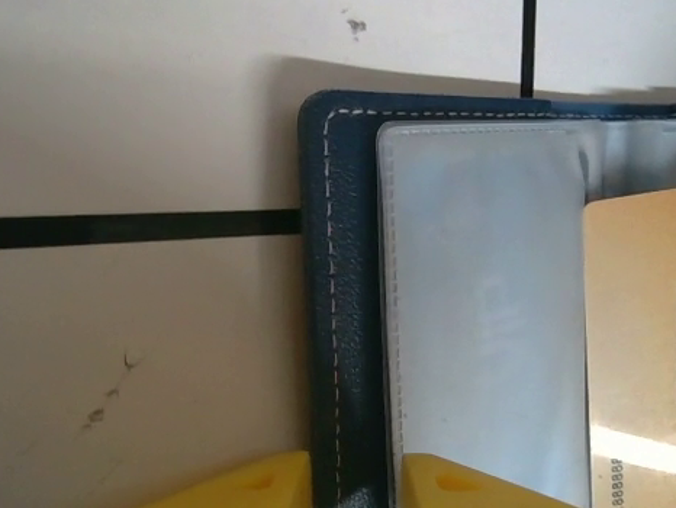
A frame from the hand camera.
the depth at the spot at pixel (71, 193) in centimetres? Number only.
7.5
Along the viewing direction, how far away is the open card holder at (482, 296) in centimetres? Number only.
10.3
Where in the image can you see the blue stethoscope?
not in the image
